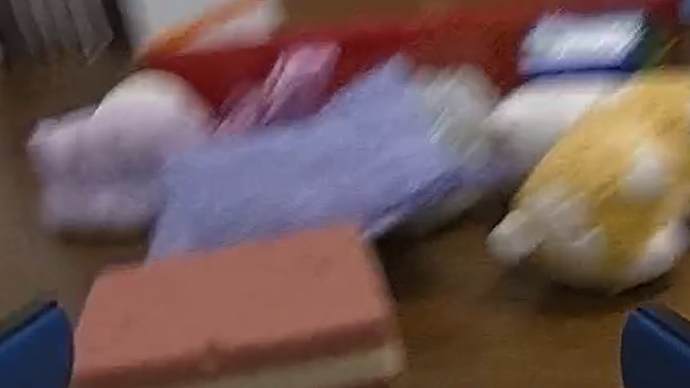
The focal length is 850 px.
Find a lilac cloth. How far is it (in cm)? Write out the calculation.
Position in the image: (363, 165)
Endpoints: (150, 249), (430, 129)
Span in the image = sqrt((430 - 150)^2 + (249 - 129)^2) = 305 px
Actual span: about 11.9 cm
Depth = focal length * actual span / span in the image = 850 * 11.9 / 305 = 33.2 cm
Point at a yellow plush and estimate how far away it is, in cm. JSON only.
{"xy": [653, 165], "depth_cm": 26.8}
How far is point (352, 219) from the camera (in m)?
0.30
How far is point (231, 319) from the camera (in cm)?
24.7
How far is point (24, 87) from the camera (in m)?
0.84
